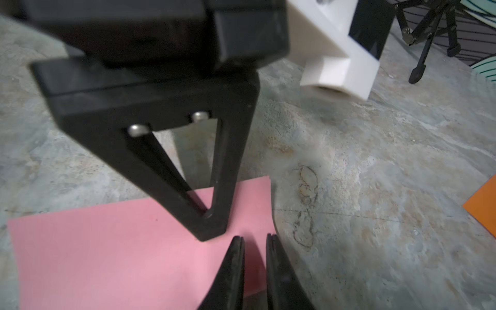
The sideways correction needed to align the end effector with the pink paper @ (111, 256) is 7.5 cm to the left.
